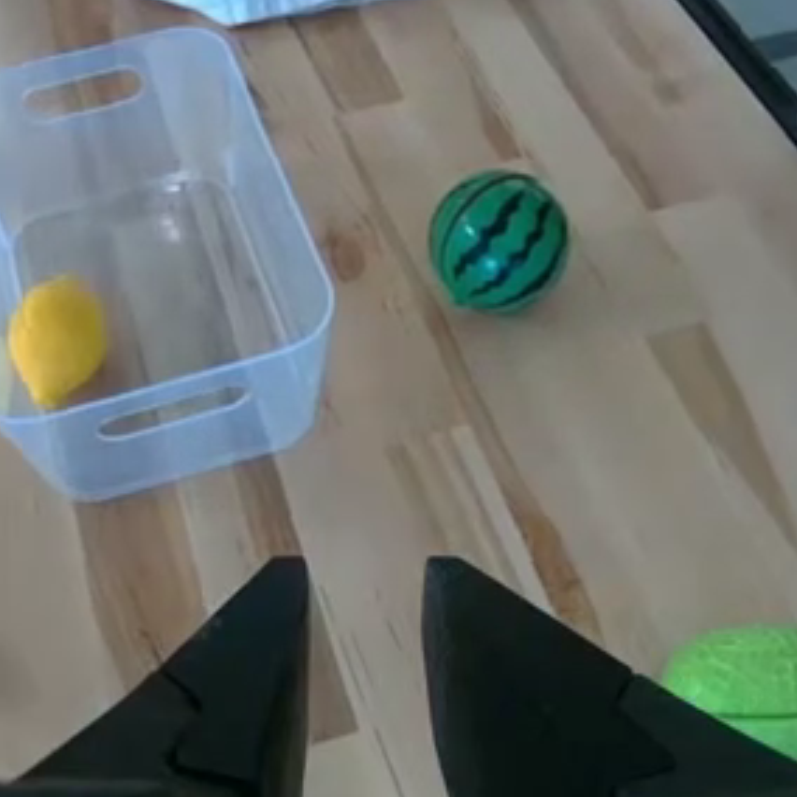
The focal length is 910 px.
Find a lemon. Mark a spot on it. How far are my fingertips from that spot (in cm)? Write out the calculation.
Where the fingertips would meet: at (383, 606), depth ≈ 11.0 cm
Lemon: at (54, 340), depth ≈ 39.3 cm
Forward = object depth - fingertip depth = 39.3 - 11.0 = 28.3 cm
Right of the fingertips ≈ -11.6 cm
Down from the fingertips ≈ -6.5 cm
Straight-line distance = sqrt(forward^2 + right^2 + down^2) = sqrt(28.3^2 + (-11.6)^2 + (-6.5)^2) = 31.3 cm
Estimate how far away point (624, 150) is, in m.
0.482
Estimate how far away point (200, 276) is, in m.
0.453
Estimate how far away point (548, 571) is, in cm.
36.8
